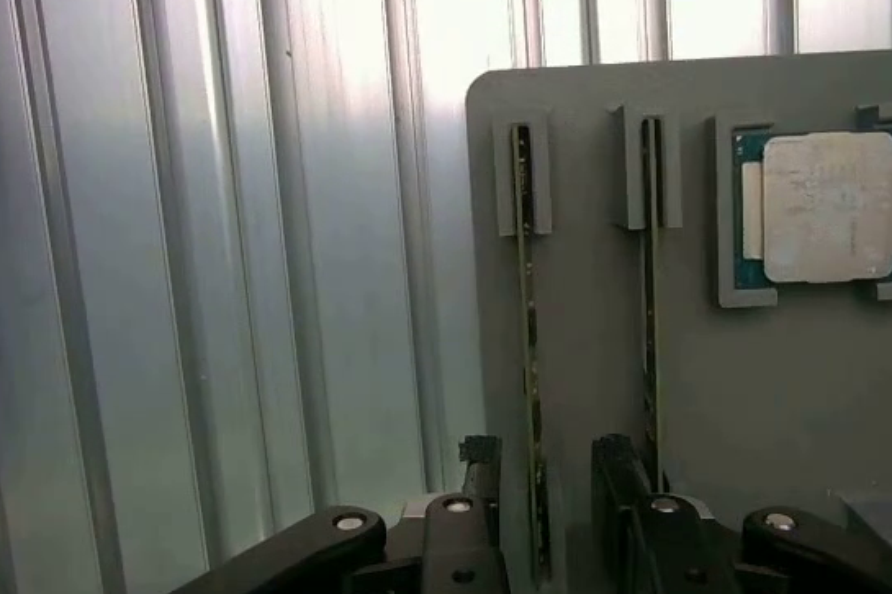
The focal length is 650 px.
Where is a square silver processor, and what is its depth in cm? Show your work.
Pixel: (830, 213)
Edges: (829, 133), (829, 282)
Apparent span = 282 − 133 = 149 px
Real span ≈ 4.4 cm
Distance from the camera = focal length × real span / apparent span = 650 × 4.4 / 149 = 19.2 cm
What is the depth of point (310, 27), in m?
0.207
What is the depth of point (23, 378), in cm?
22.0
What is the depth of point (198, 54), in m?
0.208
